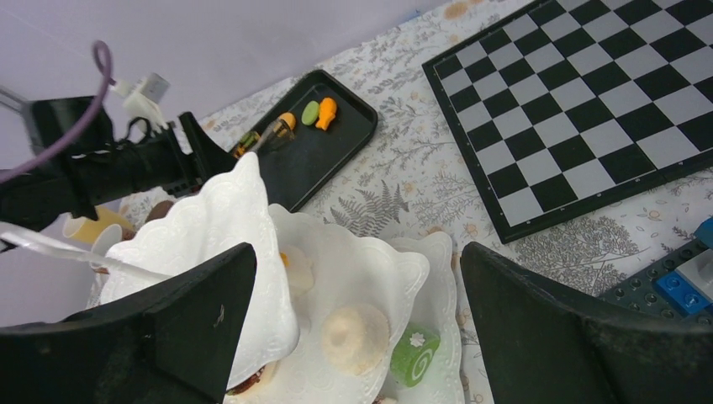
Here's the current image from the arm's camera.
Seen from the camera, which is farther off, the spot at 264,259 or the green roll seen at 414,353?
The green roll seen at 414,353

For this image, determine the depth of the cream cake seen at 356,337. I need it in centimeters.
26.9 centimeters

What's nearer the camera in this picture, the spot at 211,146 or the spot at 405,58?
The spot at 211,146

Report the point-to-point distance between the spot at 43,68 and the cream cake seen at 356,337. I need it in centimeters.
85.8 centimeters

Which of the spot at 584,88 and the spot at 3,288 is at the greater distance from the camera?
The spot at 3,288

In the actual world, the spot at 584,88 is how far from the green roll seen at 414,353, in centimeters?
35.3 centimeters

